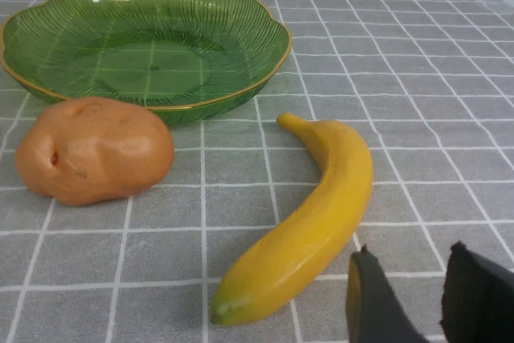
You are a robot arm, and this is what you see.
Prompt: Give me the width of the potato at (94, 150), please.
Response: The potato at (94, 150): about 2.5 inches.

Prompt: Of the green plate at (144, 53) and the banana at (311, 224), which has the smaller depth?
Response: The banana, I think.

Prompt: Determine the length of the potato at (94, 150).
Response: About 3.7 inches, I think.

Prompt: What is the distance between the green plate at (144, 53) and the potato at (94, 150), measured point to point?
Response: About 8.8 inches apart.

